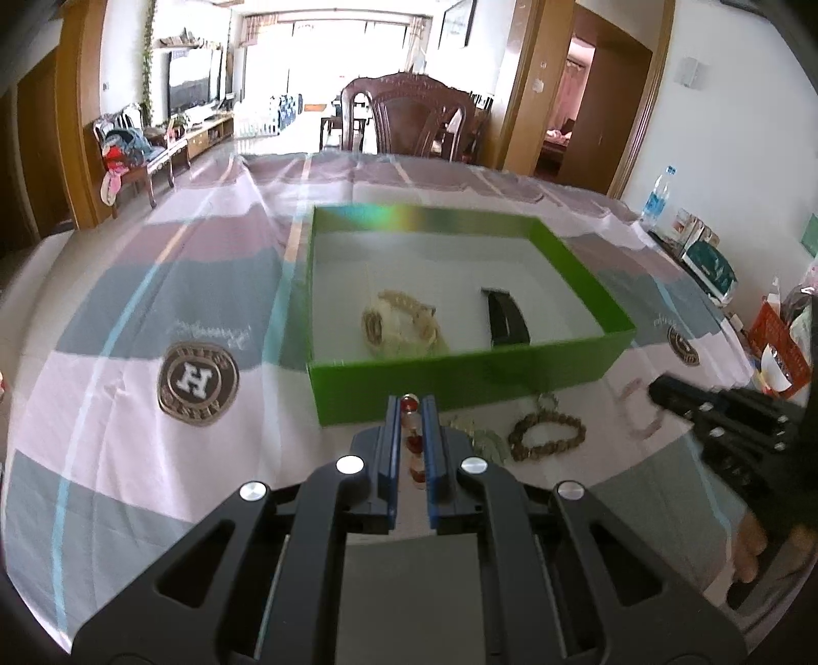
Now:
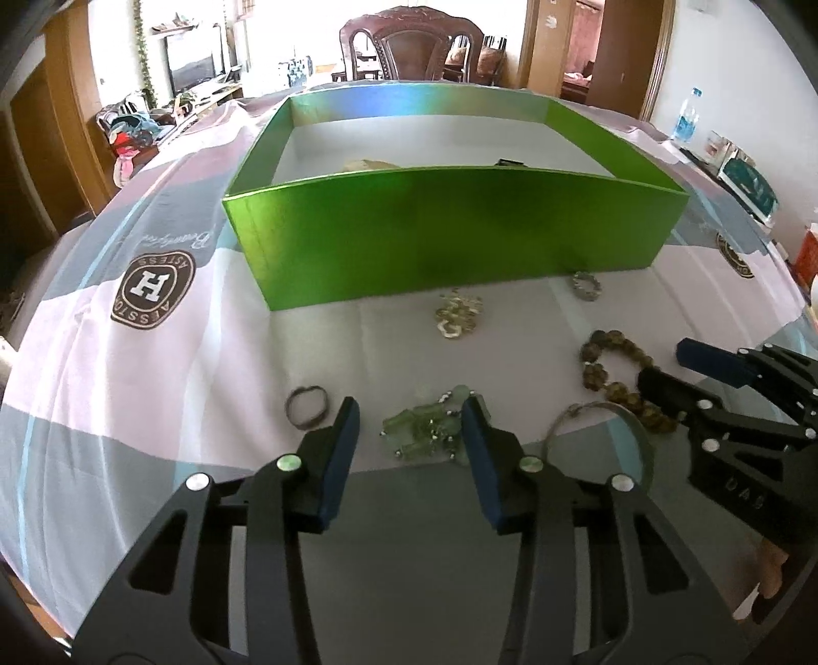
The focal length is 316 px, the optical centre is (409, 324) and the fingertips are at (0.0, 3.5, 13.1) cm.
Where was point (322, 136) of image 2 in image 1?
[340, 244]
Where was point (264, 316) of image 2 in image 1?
[317, 432]
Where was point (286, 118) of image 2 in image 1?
[312, 231]
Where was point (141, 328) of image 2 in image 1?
[195, 424]
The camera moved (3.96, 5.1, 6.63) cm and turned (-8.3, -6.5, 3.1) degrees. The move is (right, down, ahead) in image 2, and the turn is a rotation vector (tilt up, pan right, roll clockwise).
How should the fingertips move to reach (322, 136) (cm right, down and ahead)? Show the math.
In image 1: (340, 244)
Lens distortion: too large to triangulate
Depth by eye ≈ 25.9 cm
Right of the camera ≈ -8.5 cm
Down from the camera ≈ -18.2 cm
Offset = (right, down, depth) - fingertips = (-8.5, -18.2, 25.9) - (0.0, 3.5, 13.1) = (-8.5, -21.7, 12.8) cm
If I closed now, would that point be between the fingertips? no
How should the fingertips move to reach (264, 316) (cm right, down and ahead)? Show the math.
In image 1: (317, 432)
Lens distortion: small
With the camera's turn undone = (317, 432) rotated by (8.3, 6.5, -3.1) degrees = (362, 384)
Parallax in x = 362 - 264 = 98 px
Pixels from centre = 362 - 409 = -47 px
Depth = (focal length · move right - pixels from centre · move ahead) / parallax = (316 · 3.96 - (-47) · 6.63) / 98 = (1251.36 - (-311.61)) / 98 = 1562.97 / 98 = 15.9 cm
Right of the camera ≈ -7.9 cm
Down from the camera ≈ -0.4 cm
Offset = (right, down, depth) - fingertips = (-7.9, -0.4, 15.9) - (0.0, 3.5, 13.1) = (-7.9, -3.9, 2.8) cm
If I closed now, would that point be between the fingertips? no
